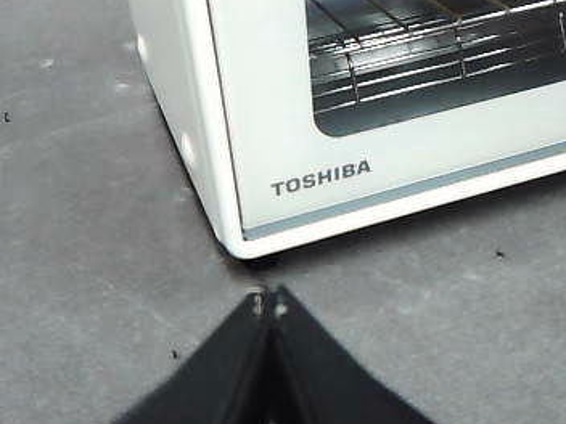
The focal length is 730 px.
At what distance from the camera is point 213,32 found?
0.235 m

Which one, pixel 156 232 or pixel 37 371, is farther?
pixel 156 232

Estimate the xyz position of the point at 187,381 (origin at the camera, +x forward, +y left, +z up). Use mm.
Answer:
(95, 12, -22)

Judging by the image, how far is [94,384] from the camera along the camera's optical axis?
277 millimetres

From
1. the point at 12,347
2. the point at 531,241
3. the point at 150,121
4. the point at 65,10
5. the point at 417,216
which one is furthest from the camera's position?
the point at 65,10

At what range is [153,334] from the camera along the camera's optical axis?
0.969 ft

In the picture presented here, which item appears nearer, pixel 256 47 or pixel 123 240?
pixel 256 47

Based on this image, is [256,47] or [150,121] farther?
[150,121]

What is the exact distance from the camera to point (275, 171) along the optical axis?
0.900 feet

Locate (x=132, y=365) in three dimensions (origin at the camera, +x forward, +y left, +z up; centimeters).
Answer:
(28.3, 5.7, -5.9)

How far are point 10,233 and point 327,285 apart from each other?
16.2 centimetres

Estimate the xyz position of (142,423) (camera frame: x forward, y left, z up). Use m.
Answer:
(0.085, 0.016, -0.024)

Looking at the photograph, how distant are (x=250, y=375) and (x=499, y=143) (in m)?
0.230

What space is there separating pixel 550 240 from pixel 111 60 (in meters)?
0.335

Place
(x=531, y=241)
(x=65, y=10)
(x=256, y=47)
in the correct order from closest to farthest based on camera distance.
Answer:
1. (x=256, y=47)
2. (x=531, y=241)
3. (x=65, y=10)

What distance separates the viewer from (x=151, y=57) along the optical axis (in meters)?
0.365

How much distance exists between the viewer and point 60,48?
54.5 cm

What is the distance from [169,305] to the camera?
12.11 inches

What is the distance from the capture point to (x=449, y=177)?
302 millimetres

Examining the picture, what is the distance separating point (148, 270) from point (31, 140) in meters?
0.157

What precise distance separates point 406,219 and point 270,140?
3.99 inches

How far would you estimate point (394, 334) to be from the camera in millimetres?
284
